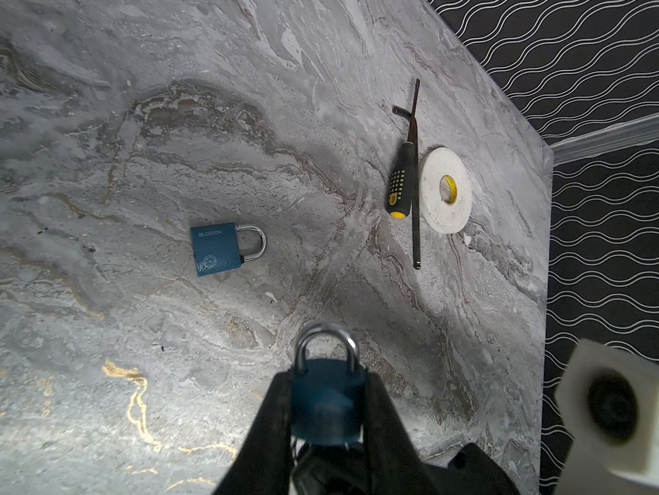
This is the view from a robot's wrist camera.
Prompt: Which would the camera see as farther away: the surface at (169,212) or the blue padlock near (328,403)?
Response: the surface at (169,212)

Prompt: Looking at this photo, what's the depth of the surface at (502,220)? Measure in millimeters.
Response: 503 millimeters

Prompt: Camera-to-hex key near (414,206) range? Measure in millimeters.
Response: 371 millimeters

Prompt: What is the true 3D distance from the tape roll near (446,191) to the screwdriver near (401,180)? Measure in millimeters.
Response: 117 millimeters

